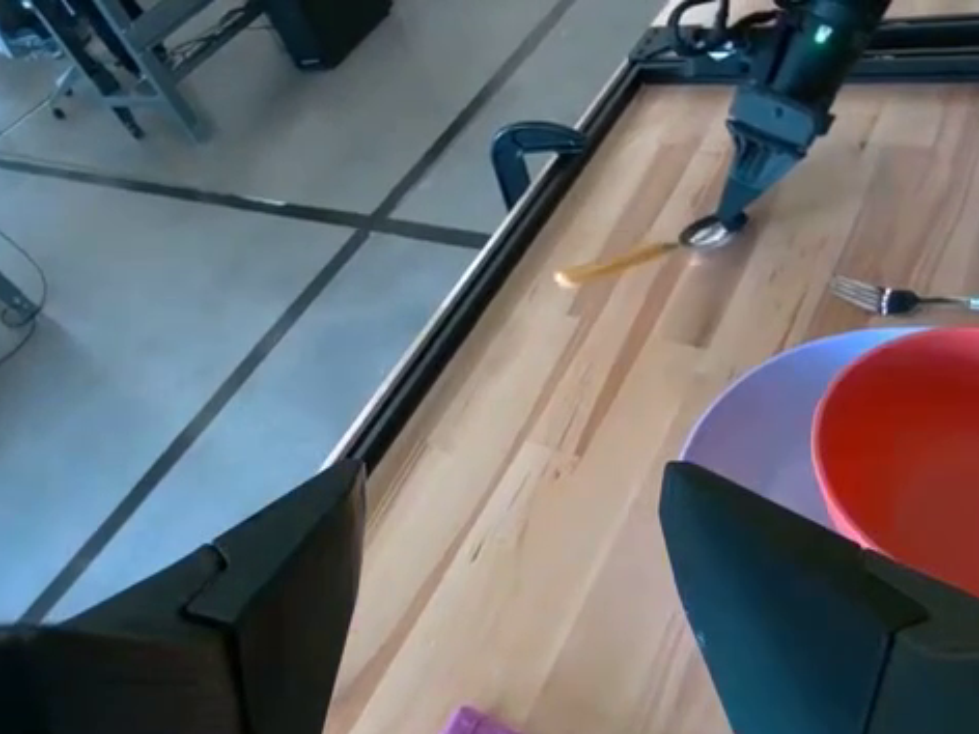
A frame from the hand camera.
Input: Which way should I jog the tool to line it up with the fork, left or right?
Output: Right
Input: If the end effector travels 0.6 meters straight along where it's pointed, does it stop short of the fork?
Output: No
